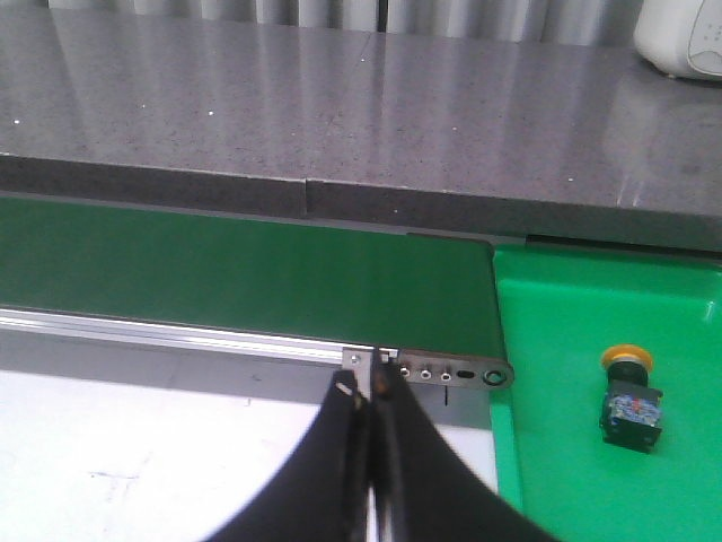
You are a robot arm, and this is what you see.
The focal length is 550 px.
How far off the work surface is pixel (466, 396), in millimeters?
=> 0 mm
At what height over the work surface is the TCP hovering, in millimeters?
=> 251 mm
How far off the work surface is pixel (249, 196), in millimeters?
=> 73 mm
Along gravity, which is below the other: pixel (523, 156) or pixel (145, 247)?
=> pixel (145, 247)
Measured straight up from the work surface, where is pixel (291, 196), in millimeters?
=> 78 mm
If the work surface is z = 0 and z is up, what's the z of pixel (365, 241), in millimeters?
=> 73 mm
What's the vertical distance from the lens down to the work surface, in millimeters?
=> 343 mm
